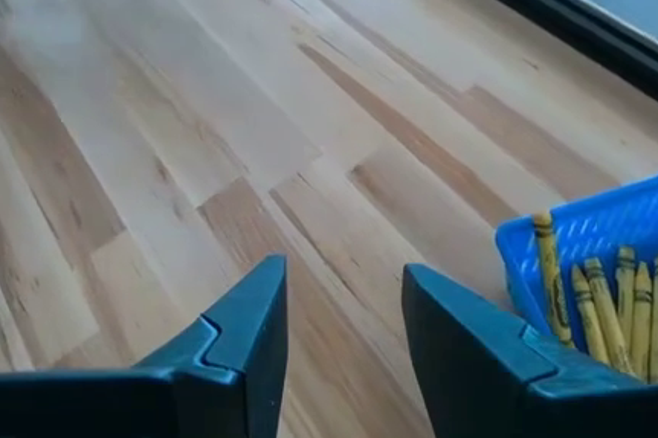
<question>If you guide a person sharing the camera's view toward the yellow crayon located at (593, 264) by clock directions, with 12 straight ahead, is it closer to 9 o'clock or 3 o'clock?
Options: 9 o'clock | 3 o'clock</question>
<answer>3 o'clock</answer>
<question>Should someone behind the camera, looking the same way, grab the yellow crayon located at (593, 264) with their left or right hand if they want to reach across their body?
Options: right | left</question>
<answer>left</answer>
